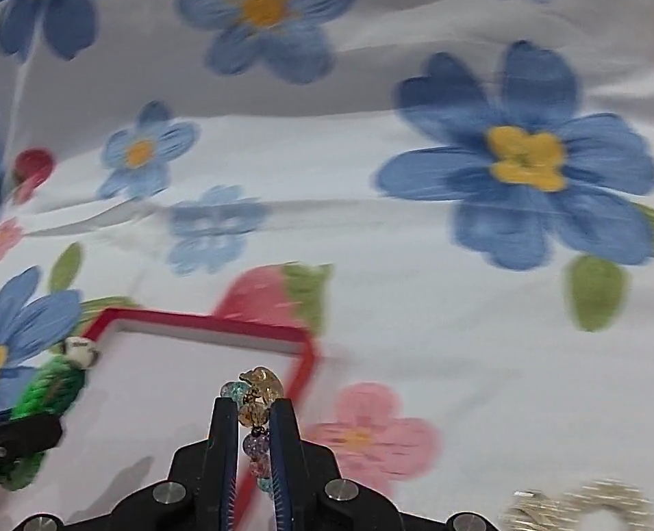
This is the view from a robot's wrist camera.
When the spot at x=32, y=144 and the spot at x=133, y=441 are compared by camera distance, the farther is the spot at x=32, y=144.
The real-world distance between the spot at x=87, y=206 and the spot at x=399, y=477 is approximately 0.467 metres.
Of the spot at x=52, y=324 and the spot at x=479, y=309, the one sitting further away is the spot at x=52, y=324.
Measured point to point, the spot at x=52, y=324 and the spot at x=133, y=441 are 0.188 metres apart.
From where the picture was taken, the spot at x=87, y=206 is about 0.464 metres away.
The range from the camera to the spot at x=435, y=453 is 0.210 metres.
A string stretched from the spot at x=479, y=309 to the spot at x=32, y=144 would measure 0.631 metres.
